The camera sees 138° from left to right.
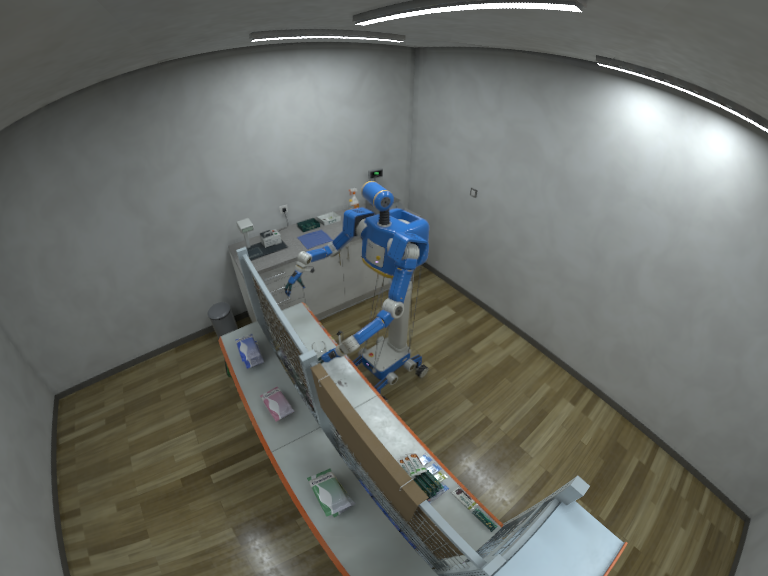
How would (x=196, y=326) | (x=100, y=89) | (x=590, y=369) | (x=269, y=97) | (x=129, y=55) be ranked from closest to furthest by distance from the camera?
(x=129, y=55)
(x=100, y=89)
(x=269, y=97)
(x=590, y=369)
(x=196, y=326)

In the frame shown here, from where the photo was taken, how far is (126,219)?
2.025 m

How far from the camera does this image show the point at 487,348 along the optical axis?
303.5 centimetres

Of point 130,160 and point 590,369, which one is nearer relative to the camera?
point 130,160

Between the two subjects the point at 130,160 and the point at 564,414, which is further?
the point at 564,414

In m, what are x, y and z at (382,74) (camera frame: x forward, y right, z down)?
(2.756, -0.015, -2.192)

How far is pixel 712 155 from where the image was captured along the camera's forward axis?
110.1cm

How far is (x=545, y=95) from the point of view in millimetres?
1966

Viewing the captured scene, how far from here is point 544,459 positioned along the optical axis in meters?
2.061

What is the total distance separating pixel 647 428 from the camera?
2038 millimetres

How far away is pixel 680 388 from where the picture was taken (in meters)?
1.717

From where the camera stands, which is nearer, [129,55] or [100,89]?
[129,55]

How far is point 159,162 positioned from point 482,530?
10.434 feet

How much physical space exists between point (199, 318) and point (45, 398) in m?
2.171

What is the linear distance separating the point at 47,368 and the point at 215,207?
262.7cm

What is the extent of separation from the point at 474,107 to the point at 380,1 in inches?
73.83

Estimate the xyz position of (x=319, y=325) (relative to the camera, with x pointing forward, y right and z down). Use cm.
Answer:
(197.8, -40.9, 23.8)

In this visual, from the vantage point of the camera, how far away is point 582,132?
186.4cm

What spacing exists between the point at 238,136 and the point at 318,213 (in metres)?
1.198

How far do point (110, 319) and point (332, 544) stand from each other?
2.875m

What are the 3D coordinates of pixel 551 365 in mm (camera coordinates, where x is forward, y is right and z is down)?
(2830, 1685, 780)

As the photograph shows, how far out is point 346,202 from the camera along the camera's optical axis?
338.7 cm

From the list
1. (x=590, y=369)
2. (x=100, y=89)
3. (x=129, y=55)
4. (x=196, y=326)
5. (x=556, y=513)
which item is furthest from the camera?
(x=196, y=326)
